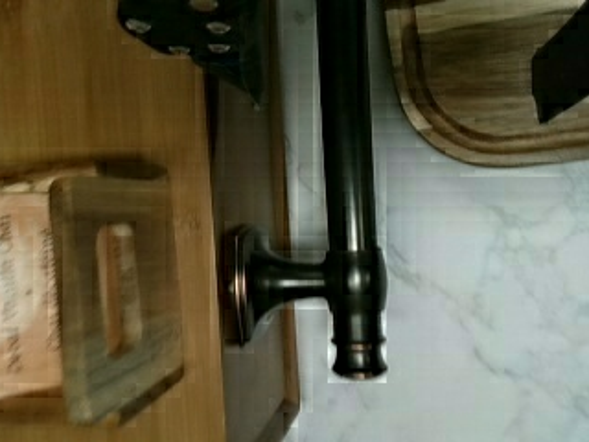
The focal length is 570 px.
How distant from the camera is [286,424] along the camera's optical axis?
1.005 ft

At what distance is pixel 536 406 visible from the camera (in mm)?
312

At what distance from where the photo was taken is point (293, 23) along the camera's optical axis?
32.6 centimetres

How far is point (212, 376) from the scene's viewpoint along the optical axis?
216mm

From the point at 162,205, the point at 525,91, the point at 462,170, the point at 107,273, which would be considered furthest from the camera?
the point at 462,170

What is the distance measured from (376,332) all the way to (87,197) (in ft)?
0.460

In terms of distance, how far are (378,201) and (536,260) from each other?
90 millimetres

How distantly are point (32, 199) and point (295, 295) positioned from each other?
0.117 m

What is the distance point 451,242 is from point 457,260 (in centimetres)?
1.1

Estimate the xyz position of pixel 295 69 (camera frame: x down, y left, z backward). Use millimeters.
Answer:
(-88, -1, -328)

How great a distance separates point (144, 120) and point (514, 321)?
222 mm

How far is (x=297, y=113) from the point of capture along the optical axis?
12.97 inches

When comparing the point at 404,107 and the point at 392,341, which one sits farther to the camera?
the point at 392,341

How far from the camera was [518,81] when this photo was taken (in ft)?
0.950

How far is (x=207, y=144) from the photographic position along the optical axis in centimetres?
21.2

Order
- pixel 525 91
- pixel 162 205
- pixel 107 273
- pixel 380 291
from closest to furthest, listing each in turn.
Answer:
pixel 107 273 < pixel 162 205 < pixel 380 291 < pixel 525 91

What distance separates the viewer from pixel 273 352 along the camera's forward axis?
0.298 metres

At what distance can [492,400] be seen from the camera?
0.317 metres

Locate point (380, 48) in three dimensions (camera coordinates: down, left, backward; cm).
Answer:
(-9.5, -4.7, -31.2)

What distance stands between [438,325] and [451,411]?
49 mm

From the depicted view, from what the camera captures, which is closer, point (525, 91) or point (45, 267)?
point (45, 267)

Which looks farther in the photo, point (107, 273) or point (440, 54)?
point (440, 54)

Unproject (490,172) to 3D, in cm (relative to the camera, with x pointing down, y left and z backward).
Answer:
(-2.6, -10.6, -31.0)
